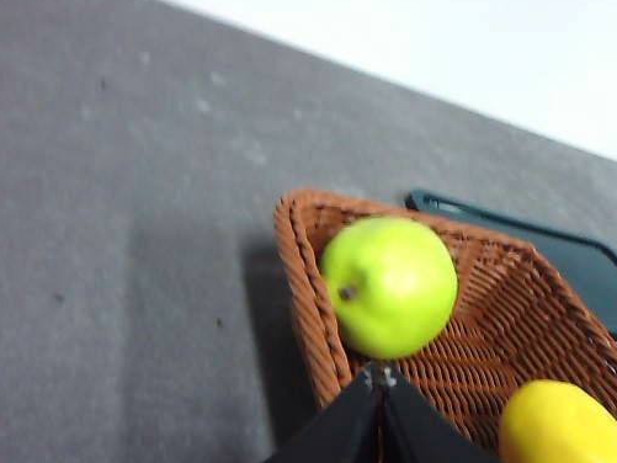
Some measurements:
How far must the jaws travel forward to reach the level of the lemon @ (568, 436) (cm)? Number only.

8.5

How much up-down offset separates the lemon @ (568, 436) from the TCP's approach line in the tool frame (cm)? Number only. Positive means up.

-7.9

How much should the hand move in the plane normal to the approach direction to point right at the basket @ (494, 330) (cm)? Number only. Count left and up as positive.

(-7.7, -9.9)

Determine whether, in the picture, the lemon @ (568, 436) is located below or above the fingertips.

below

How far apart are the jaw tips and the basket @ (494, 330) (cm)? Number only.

25.7

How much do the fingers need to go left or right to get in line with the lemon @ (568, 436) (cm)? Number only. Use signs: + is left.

-8.1

